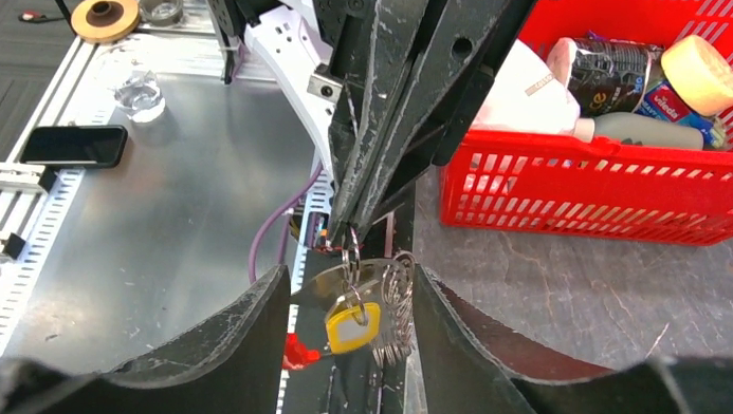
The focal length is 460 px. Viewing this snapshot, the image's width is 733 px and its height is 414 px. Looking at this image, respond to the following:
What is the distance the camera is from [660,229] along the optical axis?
59.1cm

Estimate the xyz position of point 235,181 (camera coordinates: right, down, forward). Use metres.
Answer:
(-0.194, -0.038, 0.672)

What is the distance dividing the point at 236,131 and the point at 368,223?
60.3 cm

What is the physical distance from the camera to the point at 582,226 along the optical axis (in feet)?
1.98

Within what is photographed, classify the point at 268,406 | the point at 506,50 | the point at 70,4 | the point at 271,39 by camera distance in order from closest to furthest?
the point at 268,406 → the point at 506,50 → the point at 271,39 → the point at 70,4

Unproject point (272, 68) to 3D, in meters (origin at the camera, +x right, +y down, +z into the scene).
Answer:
(-0.106, -0.156, 0.513)

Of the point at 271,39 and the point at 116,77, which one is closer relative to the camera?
the point at 271,39

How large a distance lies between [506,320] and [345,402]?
226 mm

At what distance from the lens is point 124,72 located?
713mm

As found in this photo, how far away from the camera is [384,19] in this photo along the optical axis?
0.17 metres

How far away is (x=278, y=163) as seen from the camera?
689 millimetres

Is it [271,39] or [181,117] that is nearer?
[271,39]

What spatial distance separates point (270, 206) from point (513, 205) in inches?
13.00

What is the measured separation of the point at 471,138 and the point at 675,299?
0.40 m

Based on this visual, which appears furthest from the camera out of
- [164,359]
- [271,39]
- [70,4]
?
[70,4]

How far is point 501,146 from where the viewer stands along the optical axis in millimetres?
428

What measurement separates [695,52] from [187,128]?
0.72 metres

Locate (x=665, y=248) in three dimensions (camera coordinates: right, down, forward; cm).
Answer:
(41.7, 5.8, 63.8)

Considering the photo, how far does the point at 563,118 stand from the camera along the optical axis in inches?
19.52

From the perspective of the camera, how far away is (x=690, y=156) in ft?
1.39

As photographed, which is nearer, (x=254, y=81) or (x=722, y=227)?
(x=722, y=227)

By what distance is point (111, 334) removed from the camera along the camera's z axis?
0.56 metres

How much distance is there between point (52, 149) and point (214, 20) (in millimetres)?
314
